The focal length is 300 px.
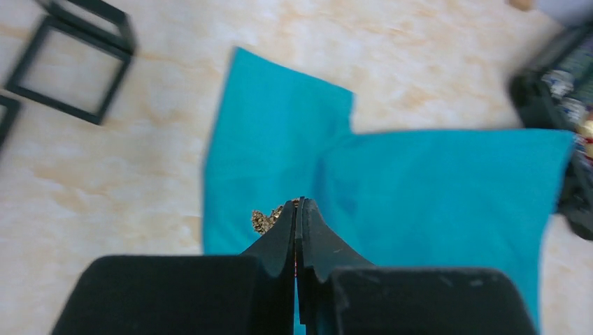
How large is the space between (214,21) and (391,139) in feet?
0.803

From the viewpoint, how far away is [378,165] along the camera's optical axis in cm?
37.3

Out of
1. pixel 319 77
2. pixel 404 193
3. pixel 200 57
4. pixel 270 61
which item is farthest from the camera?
pixel 404 193

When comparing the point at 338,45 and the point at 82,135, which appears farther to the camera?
the point at 338,45

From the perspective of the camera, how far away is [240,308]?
1.22 inches

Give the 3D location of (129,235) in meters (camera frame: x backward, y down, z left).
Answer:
(-0.268, 0.061, 0.154)

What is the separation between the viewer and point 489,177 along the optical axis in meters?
0.458

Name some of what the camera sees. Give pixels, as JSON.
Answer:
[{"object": "brooch", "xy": [262, 220]}]

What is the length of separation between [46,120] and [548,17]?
77.1 centimetres

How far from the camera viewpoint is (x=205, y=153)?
0.976 ft

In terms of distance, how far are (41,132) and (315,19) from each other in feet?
0.967

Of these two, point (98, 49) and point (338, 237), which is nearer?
point (338, 237)

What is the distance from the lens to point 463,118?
0.449 metres

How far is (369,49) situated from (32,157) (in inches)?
14.41

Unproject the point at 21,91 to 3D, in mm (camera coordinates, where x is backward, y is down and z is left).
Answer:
(-236, -60, 221)

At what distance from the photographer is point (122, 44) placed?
0.263 m

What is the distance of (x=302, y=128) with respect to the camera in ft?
1.097

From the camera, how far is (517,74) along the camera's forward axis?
0.499 meters
